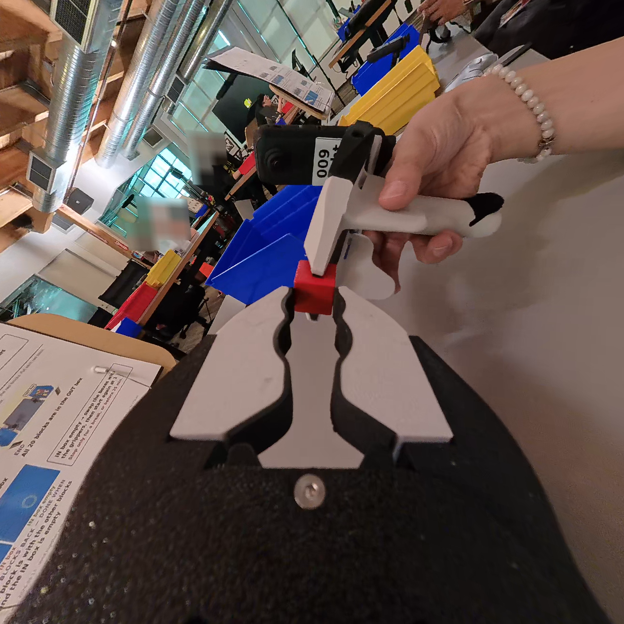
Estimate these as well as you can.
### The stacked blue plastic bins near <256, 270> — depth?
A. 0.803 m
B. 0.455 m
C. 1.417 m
B

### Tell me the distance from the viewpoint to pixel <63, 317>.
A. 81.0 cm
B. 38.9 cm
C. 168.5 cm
B

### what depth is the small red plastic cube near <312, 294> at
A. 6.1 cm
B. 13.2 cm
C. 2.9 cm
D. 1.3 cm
B

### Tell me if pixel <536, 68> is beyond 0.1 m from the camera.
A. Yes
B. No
A

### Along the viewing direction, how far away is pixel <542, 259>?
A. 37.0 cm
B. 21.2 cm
B

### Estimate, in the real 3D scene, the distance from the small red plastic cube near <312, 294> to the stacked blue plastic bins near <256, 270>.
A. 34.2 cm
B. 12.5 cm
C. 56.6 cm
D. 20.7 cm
A

